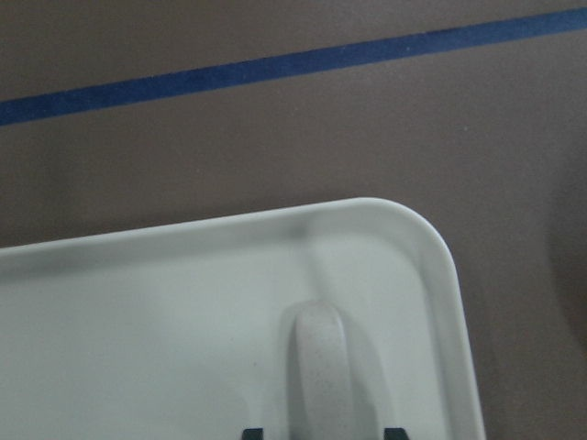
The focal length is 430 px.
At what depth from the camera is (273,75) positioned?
17.7 centimetres

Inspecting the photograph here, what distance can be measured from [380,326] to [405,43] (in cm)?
11.9

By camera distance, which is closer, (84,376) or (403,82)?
(84,376)

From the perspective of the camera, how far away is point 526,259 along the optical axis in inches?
6.83

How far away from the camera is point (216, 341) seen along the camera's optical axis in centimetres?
16.0

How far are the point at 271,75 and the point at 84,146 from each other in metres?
0.080

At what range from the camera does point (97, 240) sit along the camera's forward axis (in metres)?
0.155

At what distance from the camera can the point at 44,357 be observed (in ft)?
0.512

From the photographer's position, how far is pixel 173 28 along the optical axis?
17.6cm

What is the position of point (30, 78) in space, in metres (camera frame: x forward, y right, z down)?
(0.170, -0.105, -0.058)

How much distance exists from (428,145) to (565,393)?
0.369ft

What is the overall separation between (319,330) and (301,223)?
41mm

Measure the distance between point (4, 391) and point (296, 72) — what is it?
16.5cm

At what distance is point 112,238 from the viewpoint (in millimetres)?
155

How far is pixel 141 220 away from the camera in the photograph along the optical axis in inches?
6.54

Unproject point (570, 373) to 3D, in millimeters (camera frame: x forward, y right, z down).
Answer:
(168, 110, 60)

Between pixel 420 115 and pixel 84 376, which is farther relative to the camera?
pixel 420 115

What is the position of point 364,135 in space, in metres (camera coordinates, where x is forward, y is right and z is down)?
(0.176, 0.029, -0.036)

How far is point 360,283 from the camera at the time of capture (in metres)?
0.167

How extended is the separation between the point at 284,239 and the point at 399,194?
0.166 feet
